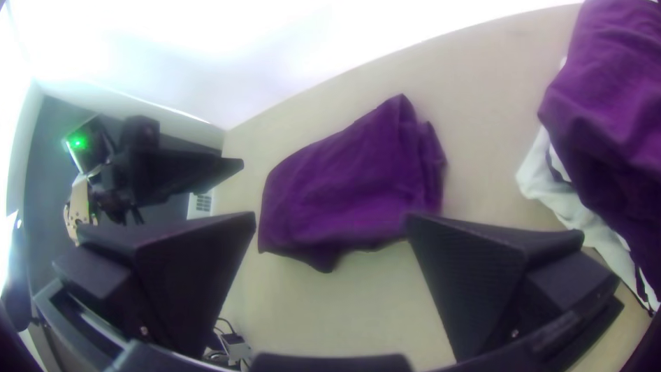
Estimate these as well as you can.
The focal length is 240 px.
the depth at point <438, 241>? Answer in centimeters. 8
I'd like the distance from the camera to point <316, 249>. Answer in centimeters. 36
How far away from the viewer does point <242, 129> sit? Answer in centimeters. 72
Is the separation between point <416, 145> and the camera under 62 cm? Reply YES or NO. YES
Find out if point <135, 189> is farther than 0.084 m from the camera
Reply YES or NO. YES
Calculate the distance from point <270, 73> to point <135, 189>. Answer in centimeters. 57
